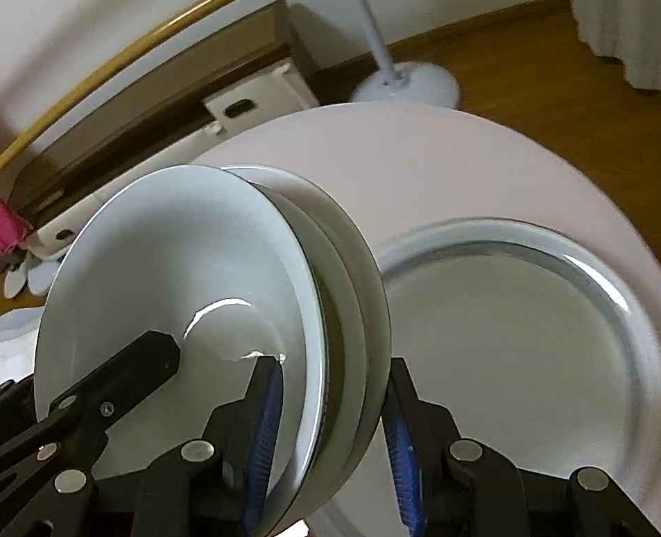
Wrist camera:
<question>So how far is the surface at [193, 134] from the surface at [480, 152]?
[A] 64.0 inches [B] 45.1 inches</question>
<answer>[B] 45.1 inches</answer>
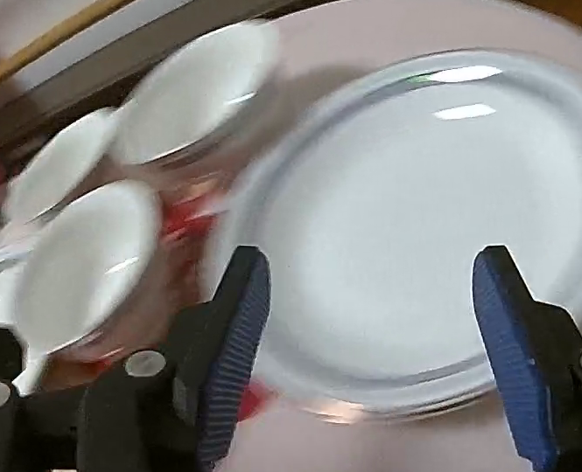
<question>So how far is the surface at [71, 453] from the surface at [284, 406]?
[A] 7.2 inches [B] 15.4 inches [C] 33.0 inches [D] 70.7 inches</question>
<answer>[A] 7.2 inches</answer>
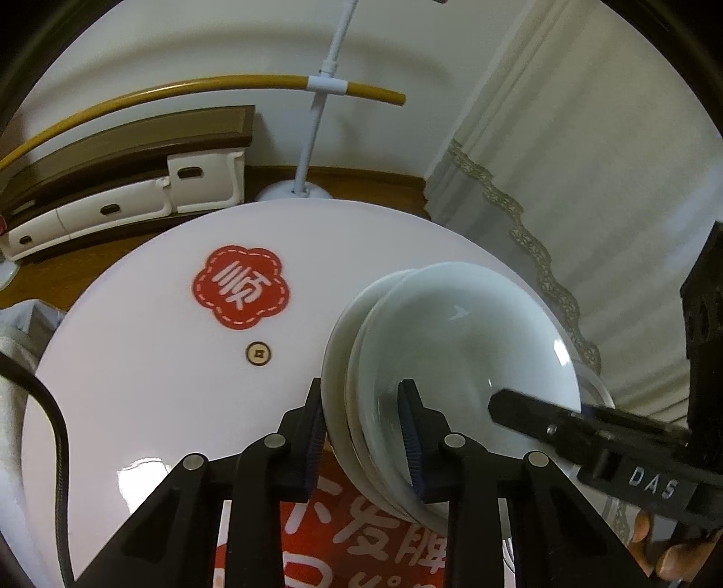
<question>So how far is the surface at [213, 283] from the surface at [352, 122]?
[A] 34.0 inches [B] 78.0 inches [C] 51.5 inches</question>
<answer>[C] 51.5 inches</answer>
